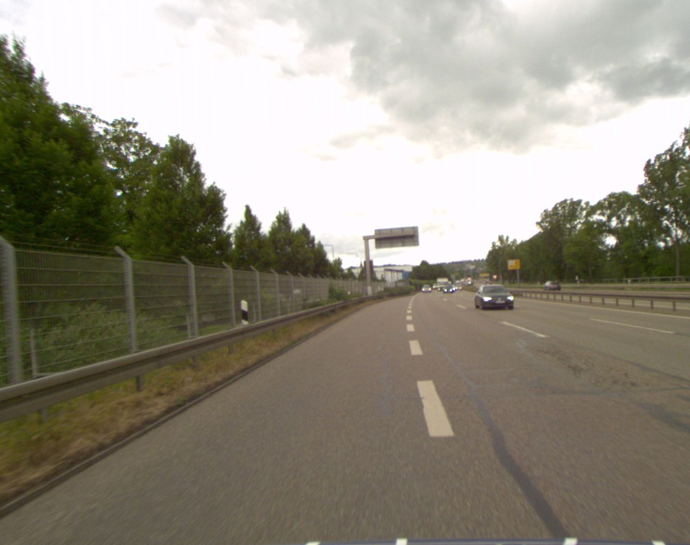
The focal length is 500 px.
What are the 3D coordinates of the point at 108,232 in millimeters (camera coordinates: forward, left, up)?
(10675, 4646, 772)

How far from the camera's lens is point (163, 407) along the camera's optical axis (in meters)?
7.26

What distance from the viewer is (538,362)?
937 cm

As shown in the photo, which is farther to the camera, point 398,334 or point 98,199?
point 398,334

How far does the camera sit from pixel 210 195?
1803 cm

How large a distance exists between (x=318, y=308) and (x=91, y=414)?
54.3ft

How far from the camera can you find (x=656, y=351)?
9.82 metres

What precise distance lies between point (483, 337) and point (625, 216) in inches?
2880

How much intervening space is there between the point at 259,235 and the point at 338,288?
742 centimetres

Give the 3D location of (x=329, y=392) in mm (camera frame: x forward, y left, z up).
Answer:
(8051, 208, -1937)

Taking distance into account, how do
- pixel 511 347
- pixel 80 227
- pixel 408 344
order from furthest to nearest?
pixel 408 344 > pixel 511 347 > pixel 80 227

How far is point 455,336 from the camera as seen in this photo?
47.6ft

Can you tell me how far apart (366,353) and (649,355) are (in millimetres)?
6322

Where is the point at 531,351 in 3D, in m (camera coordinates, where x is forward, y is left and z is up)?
(10.90, -4.27, -1.80)

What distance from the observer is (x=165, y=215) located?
17433 millimetres

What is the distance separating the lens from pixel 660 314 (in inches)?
740

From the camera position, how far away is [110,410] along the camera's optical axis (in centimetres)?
667

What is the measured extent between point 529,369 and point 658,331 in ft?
24.5

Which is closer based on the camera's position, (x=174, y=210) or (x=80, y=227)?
(x=80, y=227)

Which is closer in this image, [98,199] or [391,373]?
[391,373]

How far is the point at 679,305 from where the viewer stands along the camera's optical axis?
22833mm

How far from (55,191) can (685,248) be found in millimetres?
79441

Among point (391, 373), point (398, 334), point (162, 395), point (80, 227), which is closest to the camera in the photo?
point (162, 395)
